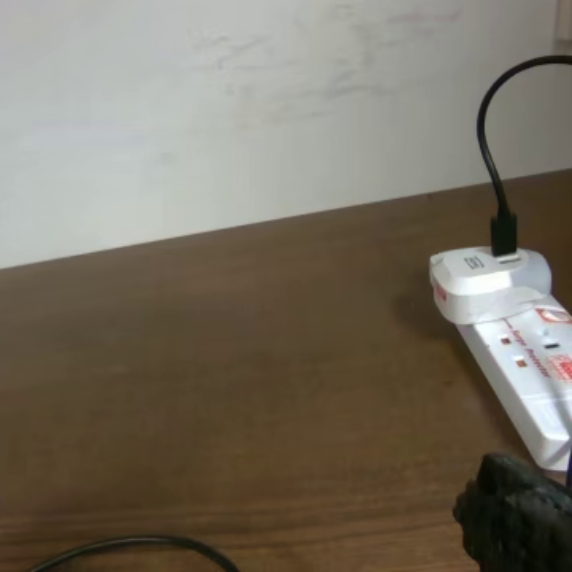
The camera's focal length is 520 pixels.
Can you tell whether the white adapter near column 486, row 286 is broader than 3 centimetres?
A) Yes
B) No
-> A
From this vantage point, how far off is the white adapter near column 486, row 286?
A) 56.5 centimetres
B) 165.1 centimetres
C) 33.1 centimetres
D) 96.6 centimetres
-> C
